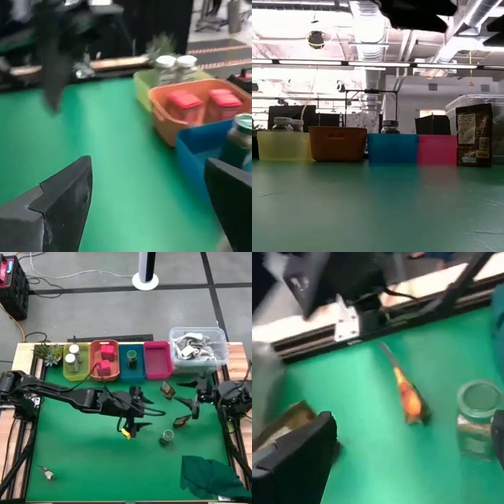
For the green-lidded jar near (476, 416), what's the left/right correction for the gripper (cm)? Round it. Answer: It comes to 6 cm right.
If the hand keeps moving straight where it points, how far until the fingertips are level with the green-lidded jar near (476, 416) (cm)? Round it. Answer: Around 7 cm to go.
